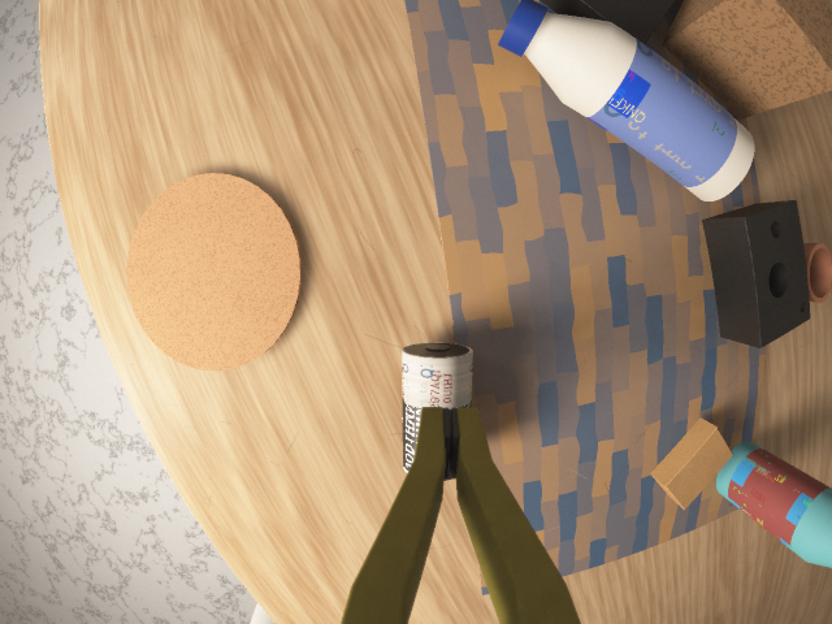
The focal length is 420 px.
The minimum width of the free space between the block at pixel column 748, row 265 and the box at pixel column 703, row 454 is 54 millimetres.
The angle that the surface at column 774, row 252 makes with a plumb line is 90 deg.
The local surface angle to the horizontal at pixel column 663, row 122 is 43 deg.
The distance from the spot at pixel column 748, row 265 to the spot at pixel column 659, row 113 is 100 millimetres.
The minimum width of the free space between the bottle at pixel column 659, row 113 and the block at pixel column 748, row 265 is 17 millimetres.
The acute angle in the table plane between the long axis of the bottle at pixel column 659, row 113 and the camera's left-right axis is 26 deg.
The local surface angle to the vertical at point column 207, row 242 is 90 deg.
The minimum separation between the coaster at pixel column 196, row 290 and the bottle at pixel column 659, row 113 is 135 millimetres.
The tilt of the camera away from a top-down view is 8 deg.
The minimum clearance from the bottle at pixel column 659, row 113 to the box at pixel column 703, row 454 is 137 millimetres.
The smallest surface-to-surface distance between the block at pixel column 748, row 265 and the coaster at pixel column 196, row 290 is 233 millimetres.
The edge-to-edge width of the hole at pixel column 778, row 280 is 21 millimetres.
